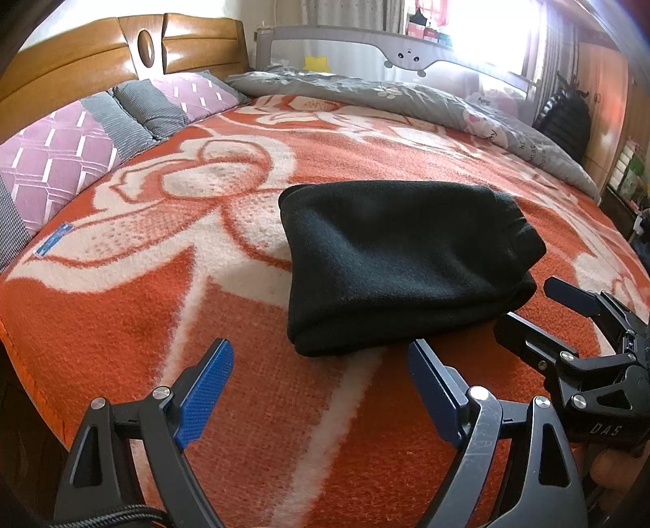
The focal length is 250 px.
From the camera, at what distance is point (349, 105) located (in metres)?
0.80

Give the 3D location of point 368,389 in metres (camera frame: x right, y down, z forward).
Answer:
(0.033, 0.078, 0.154)

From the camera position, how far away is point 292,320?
0.480 ft

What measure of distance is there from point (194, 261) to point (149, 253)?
6.9cm

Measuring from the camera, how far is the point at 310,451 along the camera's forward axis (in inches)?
4.81

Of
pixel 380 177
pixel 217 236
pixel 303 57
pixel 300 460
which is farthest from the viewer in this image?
pixel 303 57

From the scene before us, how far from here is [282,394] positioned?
0.489ft

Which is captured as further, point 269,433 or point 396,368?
point 396,368

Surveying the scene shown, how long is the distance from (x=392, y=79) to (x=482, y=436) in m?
1.77

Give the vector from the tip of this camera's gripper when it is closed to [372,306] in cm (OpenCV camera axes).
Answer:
(3.0, -1.7, 0.6)

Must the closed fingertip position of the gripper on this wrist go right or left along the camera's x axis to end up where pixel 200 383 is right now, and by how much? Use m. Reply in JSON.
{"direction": "left", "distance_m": 0.044}

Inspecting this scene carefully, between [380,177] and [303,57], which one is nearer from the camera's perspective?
[380,177]

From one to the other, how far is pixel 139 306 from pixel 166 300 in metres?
0.03

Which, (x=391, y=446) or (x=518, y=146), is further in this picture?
(x=518, y=146)

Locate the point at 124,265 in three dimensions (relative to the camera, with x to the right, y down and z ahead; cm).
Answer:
(-22.5, -0.9, 22.5)

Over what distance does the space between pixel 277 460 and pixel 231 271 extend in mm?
171

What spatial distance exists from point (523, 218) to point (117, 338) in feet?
1.27

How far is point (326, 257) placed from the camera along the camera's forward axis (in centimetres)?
15.8

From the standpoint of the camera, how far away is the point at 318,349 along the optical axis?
0.478ft

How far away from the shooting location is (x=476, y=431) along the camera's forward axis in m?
0.05

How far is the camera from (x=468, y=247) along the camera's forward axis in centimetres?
18.0

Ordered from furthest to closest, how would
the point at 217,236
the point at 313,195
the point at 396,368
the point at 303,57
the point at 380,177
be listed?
the point at 303,57
the point at 380,177
the point at 217,236
the point at 313,195
the point at 396,368

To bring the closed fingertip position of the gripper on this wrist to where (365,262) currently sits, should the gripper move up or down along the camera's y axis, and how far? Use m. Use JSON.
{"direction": "up", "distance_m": 0.041}

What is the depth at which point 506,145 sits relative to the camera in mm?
707

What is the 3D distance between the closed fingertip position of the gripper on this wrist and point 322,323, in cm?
1.1

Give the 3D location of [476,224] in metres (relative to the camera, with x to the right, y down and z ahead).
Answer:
(0.139, -0.043, 0.188)

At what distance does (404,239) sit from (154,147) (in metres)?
0.72
